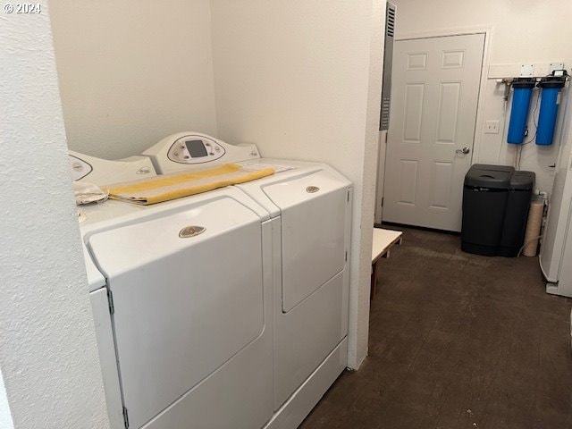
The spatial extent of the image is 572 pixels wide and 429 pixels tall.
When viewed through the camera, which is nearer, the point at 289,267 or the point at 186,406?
the point at 186,406

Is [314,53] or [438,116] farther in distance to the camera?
[438,116]

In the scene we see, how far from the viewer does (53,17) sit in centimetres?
163

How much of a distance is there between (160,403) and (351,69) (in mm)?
1558

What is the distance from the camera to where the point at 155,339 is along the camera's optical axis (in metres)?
1.09

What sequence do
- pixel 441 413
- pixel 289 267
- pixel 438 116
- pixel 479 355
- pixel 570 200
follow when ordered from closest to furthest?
pixel 289 267, pixel 441 413, pixel 479 355, pixel 570 200, pixel 438 116

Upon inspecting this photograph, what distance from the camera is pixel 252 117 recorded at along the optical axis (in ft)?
7.45

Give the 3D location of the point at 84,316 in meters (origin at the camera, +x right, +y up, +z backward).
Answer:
(-0.38, -0.19, -0.76)

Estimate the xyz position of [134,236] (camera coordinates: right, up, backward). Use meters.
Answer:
(-0.41, -0.06, -1.11)

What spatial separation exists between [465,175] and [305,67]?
2779 mm

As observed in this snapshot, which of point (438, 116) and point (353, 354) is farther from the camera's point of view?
point (438, 116)

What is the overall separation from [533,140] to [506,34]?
3.44 ft

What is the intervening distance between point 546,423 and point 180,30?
2.63 metres

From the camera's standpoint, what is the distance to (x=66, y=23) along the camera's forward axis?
1.68 metres

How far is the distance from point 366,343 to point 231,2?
6.74 ft

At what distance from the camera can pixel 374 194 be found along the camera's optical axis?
2.16m

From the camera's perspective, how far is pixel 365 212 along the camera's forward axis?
82.7 inches

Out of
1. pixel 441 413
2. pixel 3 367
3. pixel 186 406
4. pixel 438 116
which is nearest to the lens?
pixel 3 367

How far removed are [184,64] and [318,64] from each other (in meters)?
0.74

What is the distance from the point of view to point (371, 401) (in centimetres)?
204

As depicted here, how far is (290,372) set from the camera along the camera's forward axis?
1764 millimetres

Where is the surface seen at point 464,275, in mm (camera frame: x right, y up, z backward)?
(1535, -527, -3512)

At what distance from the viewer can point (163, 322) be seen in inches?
43.2
